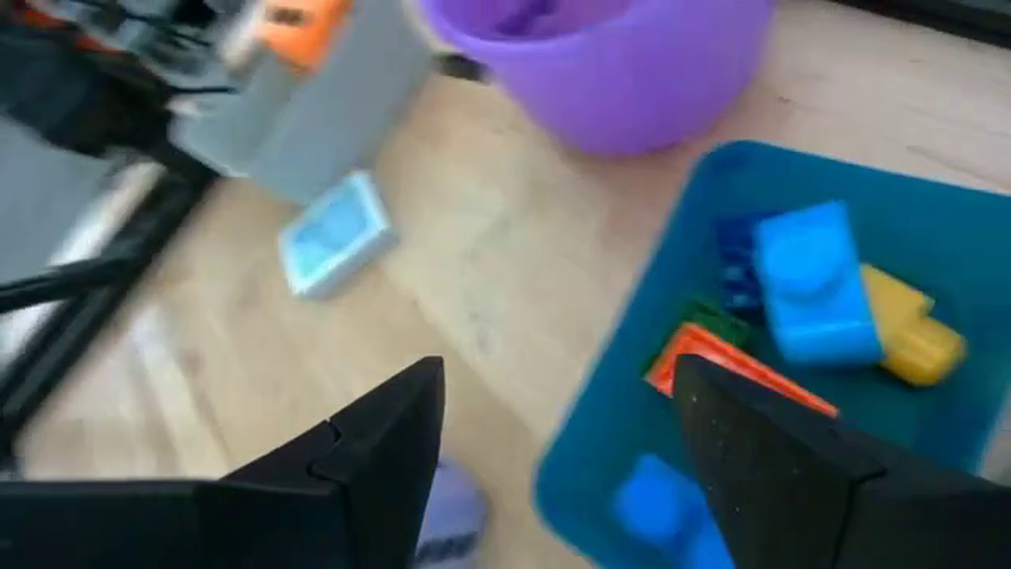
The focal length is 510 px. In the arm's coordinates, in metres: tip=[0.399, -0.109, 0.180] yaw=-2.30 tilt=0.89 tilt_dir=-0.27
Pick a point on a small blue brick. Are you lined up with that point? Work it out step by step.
Small blue brick: at (806, 253)
Where the gripper would land if it went straight down: (701, 449)
Gap right in the image ≈ 0.058 m
Gap up in the image ≈ 0.056 m
Image right, in the arm's axes = (cos(yaw), sin(yaw)) = (cos(-2.30), sin(-2.30)) = (-0.666, -0.746)
Image up, in the arm's axes = (-sin(yaw), cos(yaw)) = (0.746, -0.666)
Move = gap right * image right + gap up * image up = 0.058 * (-0.666, -0.746) + 0.056 * (0.746, -0.666) = (0.003, -0.081) m
New position = tip + move = (0.399, -0.109) + (0.003, -0.081) = (0.402, -0.190) m
Length of the move = sqrt(0.003^2 + (-0.081)^2) = 0.081 m
Lined up (within 0.02 m)? 0.081 >= 0.02, so no
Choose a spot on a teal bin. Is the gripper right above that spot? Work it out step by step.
Teal bin: at (932, 228)
Where the gripper would land if it went straight down: (701, 449)
Gap right in the image ≈ 0.105 m
Gap up in the image ≈ 0.073 m
Image right, in the arm's axes = (cos(yaw), sin(yaw)) = (cos(-2.30), sin(-2.30)) = (-0.666, -0.746)
Image up, in the arm's axes = (-sin(yaw), cos(yaw)) = (0.746, -0.666)
Move = gap right * image right + gap up * image up = 0.105 * (-0.666, -0.746) + 0.073 * (0.746, -0.666) = (-0.015, -0.127) m
New position = tip + move = (0.399, -0.109) + (-0.015, -0.127) = (0.384, -0.236) m
Length of the move = sqrt((-0.015)^2 + (-0.127)^2) = 0.128 m
Lined up (within 0.02 m)? 0.128 >= 0.02, so no
